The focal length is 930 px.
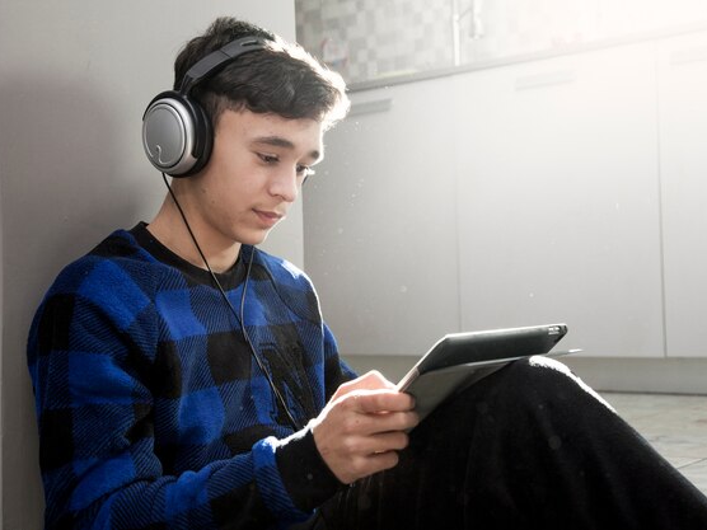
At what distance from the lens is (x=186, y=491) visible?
822mm

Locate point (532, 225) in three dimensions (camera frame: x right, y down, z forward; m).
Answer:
(0.56, -0.12, 2.91)

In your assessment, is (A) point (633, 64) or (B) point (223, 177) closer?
(B) point (223, 177)

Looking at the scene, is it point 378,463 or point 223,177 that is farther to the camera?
point 223,177

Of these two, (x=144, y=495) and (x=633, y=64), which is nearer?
(x=144, y=495)

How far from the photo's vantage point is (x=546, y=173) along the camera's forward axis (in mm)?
2882

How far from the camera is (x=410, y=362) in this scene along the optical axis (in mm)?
3261

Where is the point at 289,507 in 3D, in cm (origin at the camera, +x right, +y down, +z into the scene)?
(-5, 21, 80)

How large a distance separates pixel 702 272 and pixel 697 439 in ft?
2.43

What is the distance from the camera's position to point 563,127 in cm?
284

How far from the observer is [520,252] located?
2.94 metres

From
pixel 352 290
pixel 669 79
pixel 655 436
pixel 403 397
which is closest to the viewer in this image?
pixel 403 397

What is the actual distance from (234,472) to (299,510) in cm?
7

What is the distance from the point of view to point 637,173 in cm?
275

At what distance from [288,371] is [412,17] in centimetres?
307

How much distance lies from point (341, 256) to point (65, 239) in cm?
223

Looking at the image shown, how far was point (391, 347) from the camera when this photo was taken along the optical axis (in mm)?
3178

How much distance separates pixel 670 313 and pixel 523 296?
454 millimetres

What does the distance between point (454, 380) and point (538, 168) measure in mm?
2191

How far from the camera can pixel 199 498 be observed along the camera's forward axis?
82 cm

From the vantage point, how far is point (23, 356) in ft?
3.35

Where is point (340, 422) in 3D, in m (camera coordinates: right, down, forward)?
(-0.01, 0.13, 0.77)

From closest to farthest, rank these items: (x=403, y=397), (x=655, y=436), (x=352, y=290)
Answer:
1. (x=403, y=397)
2. (x=655, y=436)
3. (x=352, y=290)
